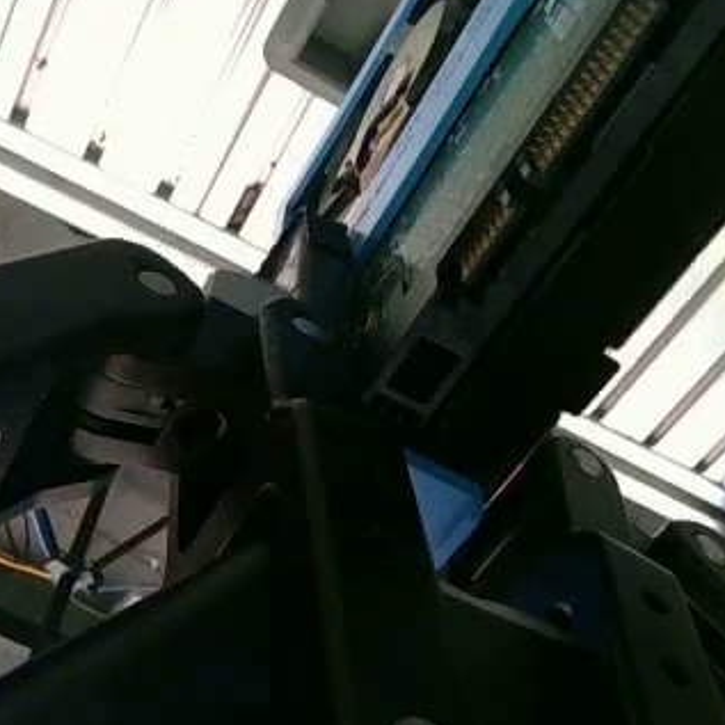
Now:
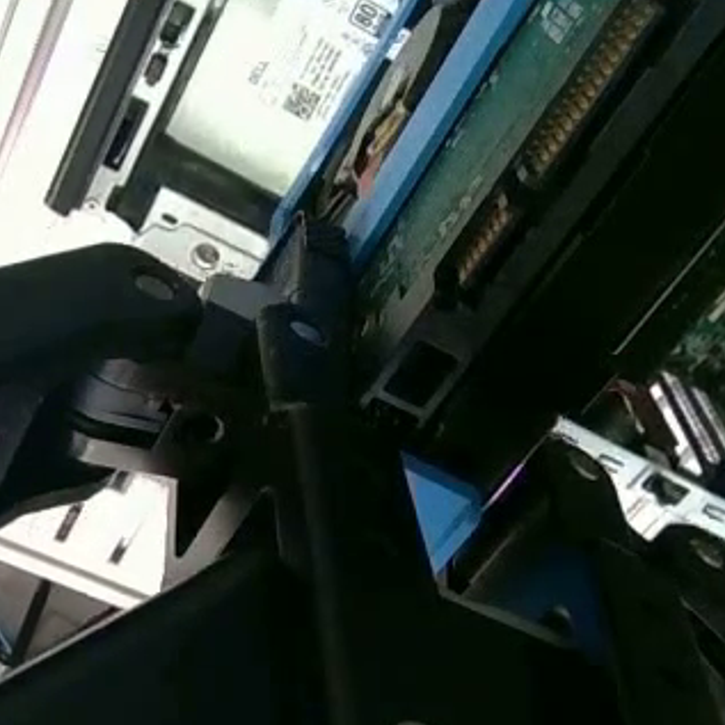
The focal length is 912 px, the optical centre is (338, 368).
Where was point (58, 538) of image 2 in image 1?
[230, 229]
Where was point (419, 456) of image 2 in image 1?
moved
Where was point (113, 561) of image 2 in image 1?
hidden
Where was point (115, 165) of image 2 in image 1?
out of view
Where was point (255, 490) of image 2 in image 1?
on the gripper
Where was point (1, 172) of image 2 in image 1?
out of view
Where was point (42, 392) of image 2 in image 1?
on the gripper
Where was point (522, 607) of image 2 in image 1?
on the gripper
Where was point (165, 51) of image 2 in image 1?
out of view
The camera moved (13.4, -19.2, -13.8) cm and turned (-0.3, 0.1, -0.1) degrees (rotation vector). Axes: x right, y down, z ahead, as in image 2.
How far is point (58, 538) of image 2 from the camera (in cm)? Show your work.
In image 1: (230, 229)
Lens distortion: small
Corrected for the turn = (230, 229) rotated by (0.3, -0.1, 0.1) degrees = (229, 224)
Parallax in y = 224 - 538 = -314 px
Pixels from centre = 224 - 368 = -144 px
Depth = (focal length * move down - pixels from centre * move ahead) / parallax = (912 * (-19.2) - (-144) * (-13.8)) / (-314) = (-17510.4 - 1987.2) / (-314) = -19497.6 / (-314) = 62.1 cm
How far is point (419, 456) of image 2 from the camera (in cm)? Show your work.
In image 1: it moved, so can't triangulate
Estimated depth ≈ 12.2 cm
